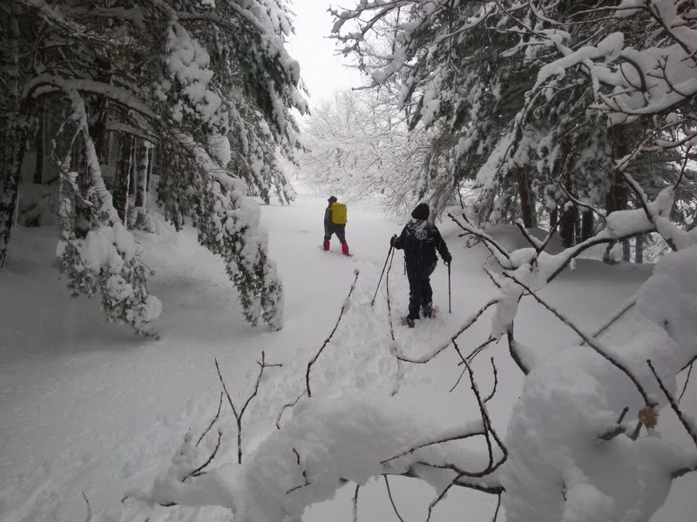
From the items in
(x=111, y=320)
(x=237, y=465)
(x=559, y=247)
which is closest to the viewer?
(x=237, y=465)

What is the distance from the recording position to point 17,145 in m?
4.50

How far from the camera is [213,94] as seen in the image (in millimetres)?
4031

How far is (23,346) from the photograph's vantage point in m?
4.05

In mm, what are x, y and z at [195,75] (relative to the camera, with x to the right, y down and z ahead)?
(-1770, -2154, 3867)

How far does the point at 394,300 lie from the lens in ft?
21.7

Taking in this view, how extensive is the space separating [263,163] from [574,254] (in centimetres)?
930

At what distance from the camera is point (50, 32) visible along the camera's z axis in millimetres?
4223

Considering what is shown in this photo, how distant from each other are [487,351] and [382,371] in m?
1.33

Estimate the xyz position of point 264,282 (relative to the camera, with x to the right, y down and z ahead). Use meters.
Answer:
(-1.20, 0.30, 4.76)

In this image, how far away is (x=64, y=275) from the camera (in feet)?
18.5

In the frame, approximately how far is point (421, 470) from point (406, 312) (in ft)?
16.3

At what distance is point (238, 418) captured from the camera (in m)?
1.22

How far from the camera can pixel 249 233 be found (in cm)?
462

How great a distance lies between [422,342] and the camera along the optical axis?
16.0 ft

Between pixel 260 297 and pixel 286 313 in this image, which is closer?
pixel 260 297

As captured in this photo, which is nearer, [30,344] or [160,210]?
[30,344]

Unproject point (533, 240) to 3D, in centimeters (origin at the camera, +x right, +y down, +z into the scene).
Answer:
(65, -7, 116)

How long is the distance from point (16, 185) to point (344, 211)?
7057mm

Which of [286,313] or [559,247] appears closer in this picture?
[286,313]

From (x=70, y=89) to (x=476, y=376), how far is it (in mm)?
6083

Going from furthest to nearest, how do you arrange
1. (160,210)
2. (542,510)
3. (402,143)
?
1. (402,143)
2. (160,210)
3. (542,510)

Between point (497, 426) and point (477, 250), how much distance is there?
287 inches
